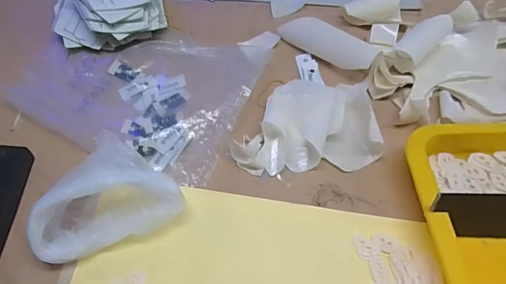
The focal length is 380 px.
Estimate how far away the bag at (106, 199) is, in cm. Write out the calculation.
Opposite edges: (41, 261), (144, 159)
Actual span ≈ 13.7 cm
Span in the image = √((144 − 41)² + (261 − 159)²) = 145 px
Distance from the camera = focal length × actual span / span in the image = 380 × 13.7 / 145 = 35.9 cm
